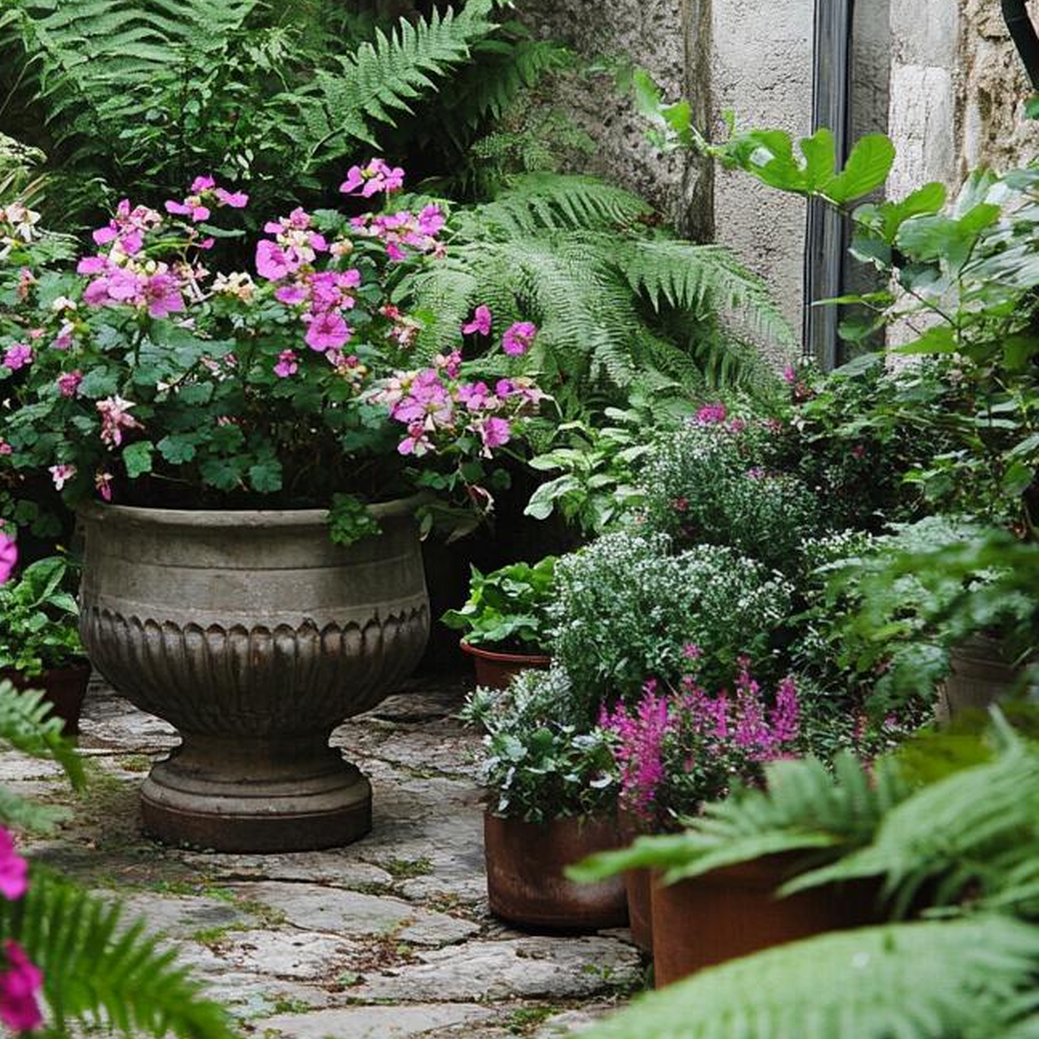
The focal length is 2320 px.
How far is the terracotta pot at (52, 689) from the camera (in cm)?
582.4
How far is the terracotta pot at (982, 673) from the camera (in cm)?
348.4
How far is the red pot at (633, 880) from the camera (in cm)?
401.2
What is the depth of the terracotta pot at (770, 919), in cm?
333.8
